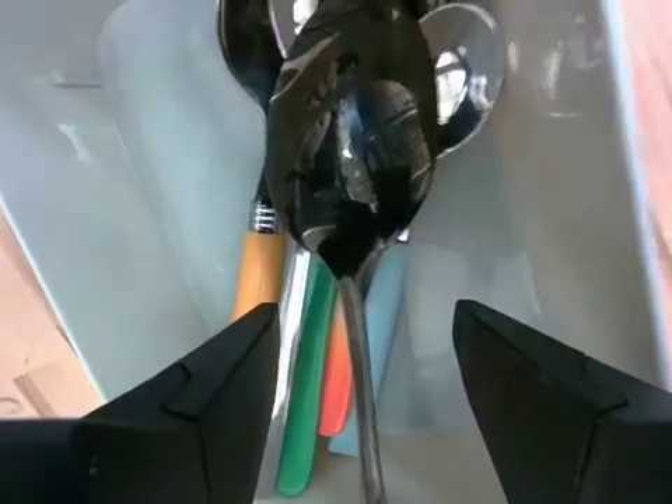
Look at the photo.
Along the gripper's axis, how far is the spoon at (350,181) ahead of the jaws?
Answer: 0.2 inches
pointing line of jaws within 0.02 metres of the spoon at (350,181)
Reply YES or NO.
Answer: NO
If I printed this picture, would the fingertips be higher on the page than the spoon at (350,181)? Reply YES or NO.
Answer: NO
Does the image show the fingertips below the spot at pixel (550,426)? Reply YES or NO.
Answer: NO
